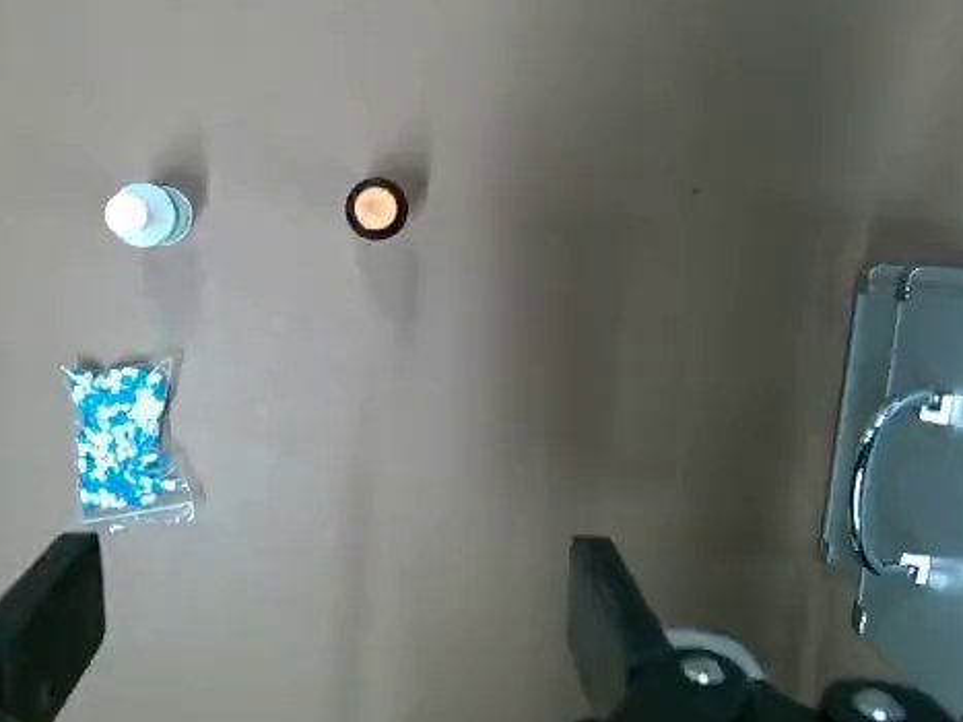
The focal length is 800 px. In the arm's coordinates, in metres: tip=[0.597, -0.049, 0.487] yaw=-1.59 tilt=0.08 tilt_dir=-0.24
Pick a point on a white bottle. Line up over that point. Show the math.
White bottle: at (147, 215)
Where the gripper would land: (373, 320)
Gap right in the image: about -0.155 m
Gap up in the image: about 0.080 m
Image right, in the arm's axes = (cos(yaw), sin(yaw)) = (cos(-1.59), sin(-1.59)) = (-0.019, -1.000)
Image up, in the arm's axes = (-sin(yaw), cos(yaw)) = (1.000, -0.019)
Move = gap right * image right + gap up * image up = -0.155 * (-0.019, -1.000) + 0.080 * (1.000, -0.019) = (0.083, 0.153) m
New position = tip + move = (0.597, -0.049) + (0.083, 0.153) = (0.680, 0.104) m
Distance to move = sqrt(0.083^2 + 0.153^2) = 0.174 m
Lined up already (within 0.02 m)? 0.174 >= 0.02, so no
